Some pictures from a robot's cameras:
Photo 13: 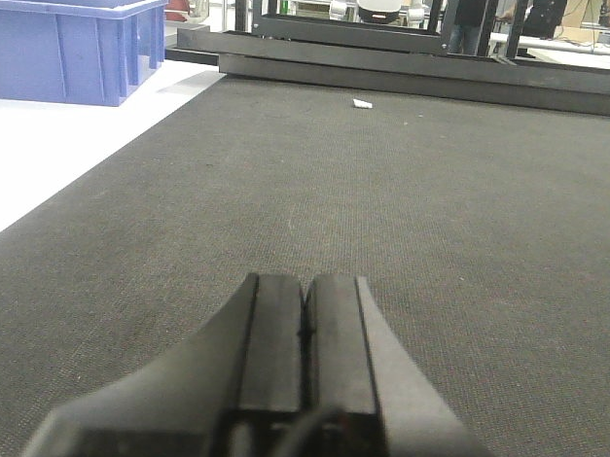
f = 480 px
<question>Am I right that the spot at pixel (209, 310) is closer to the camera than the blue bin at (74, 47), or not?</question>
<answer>Yep</answer>
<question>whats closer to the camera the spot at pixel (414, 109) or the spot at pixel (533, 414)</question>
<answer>The spot at pixel (533, 414)</answer>
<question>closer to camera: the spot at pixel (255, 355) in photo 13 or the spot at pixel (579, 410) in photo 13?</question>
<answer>The spot at pixel (255, 355) in photo 13</answer>
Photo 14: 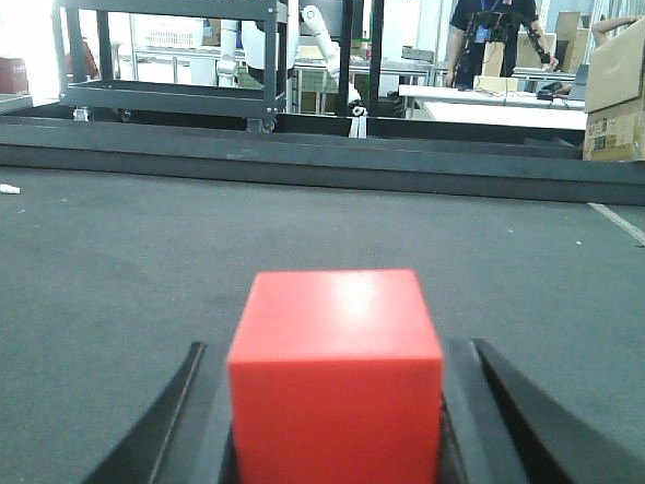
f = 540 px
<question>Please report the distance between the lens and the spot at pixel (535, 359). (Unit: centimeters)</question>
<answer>50.2 centimeters</answer>
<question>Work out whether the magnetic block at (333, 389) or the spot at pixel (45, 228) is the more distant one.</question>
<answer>The spot at pixel (45, 228)</answer>
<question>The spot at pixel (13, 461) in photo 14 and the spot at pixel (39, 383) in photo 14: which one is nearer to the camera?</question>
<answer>The spot at pixel (13, 461) in photo 14</answer>
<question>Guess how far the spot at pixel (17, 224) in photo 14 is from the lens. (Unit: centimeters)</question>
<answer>75.4 centimeters</answer>
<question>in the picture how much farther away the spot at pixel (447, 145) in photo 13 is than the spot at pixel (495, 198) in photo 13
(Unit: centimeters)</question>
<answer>15.7 centimeters</answer>
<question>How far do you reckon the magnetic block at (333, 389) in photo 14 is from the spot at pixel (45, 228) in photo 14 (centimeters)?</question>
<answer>76.3 centimeters</answer>
